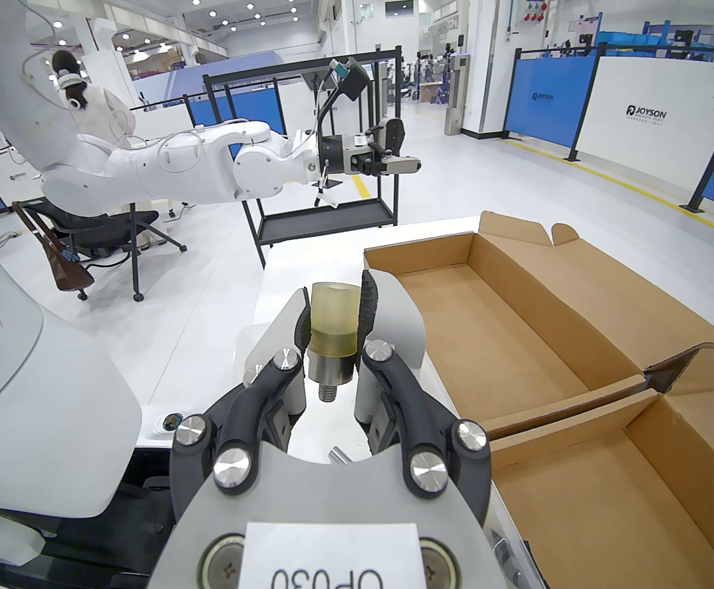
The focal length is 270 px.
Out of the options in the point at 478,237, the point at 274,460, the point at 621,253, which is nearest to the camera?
the point at 274,460

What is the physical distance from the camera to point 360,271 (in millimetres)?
534

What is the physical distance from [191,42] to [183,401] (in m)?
5.739

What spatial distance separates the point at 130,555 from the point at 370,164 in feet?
2.605

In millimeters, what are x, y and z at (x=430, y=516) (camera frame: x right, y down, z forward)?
(17, 46, 54)

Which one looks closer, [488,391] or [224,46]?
[488,391]

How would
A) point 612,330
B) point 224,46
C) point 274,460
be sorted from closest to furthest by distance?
point 274,460
point 612,330
point 224,46

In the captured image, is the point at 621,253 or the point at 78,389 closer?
the point at 78,389

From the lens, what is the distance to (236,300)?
63.36 inches

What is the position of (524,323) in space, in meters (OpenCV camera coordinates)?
(0.266, 0.049, 0.400)

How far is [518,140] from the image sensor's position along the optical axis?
11.437 feet

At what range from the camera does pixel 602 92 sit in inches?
94.80

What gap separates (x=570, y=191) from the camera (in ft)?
7.379

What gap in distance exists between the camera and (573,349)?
328mm

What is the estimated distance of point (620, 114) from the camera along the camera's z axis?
2314 millimetres

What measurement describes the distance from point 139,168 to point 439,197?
7.796 ft

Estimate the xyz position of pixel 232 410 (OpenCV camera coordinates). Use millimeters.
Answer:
(-31, 32, 73)

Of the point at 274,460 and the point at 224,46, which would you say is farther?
the point at 224,46

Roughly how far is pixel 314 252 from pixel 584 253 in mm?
545

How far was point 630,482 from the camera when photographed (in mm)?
237

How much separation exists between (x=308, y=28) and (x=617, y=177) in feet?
16.162

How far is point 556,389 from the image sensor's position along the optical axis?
12.50 inches

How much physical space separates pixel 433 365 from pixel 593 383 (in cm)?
18.7
